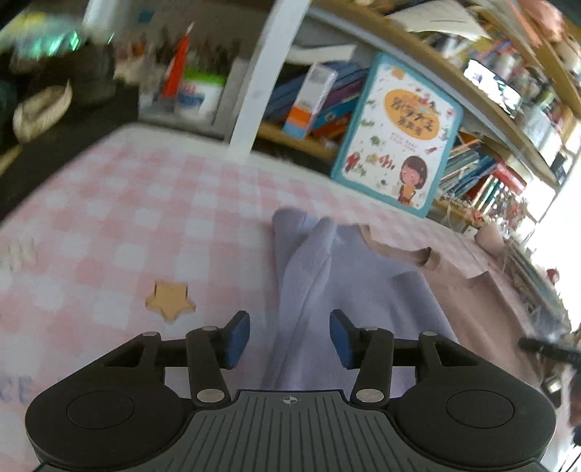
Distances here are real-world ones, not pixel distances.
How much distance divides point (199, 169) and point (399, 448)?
1.179ft

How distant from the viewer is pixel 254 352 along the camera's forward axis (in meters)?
0.164

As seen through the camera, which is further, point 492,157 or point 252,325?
point 492,157

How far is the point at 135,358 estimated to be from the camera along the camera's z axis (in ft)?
0.244

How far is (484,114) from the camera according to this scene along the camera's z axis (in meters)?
0.519

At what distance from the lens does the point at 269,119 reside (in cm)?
49.0

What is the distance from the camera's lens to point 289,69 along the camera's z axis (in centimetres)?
43.2

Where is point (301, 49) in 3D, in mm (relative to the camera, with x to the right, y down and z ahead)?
(18, -348, 377)

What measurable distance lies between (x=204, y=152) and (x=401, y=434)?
41.7 cm

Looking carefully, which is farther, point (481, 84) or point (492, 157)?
point (492, 157)

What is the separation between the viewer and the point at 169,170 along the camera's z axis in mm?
304

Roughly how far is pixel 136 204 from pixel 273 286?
15.6cm

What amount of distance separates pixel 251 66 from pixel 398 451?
19.71 inches

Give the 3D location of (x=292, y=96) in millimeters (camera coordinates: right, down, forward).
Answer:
(3, -295, 462)

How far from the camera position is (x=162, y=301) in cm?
16.9

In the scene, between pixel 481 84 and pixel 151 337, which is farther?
pixel 481 84

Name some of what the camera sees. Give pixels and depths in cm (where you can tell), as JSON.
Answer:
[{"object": "white post", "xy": [261, 76], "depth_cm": 37.1}, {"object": "bookshelves", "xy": [508, 109]}, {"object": "pink checked tablecloth", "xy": [145, 203], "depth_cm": 23.9}, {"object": "teal picture book", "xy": [399, 134], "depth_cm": 47.1}, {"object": "yellow star", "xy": [170, 300], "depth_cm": 17.3}]

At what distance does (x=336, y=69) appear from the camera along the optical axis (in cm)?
44.7
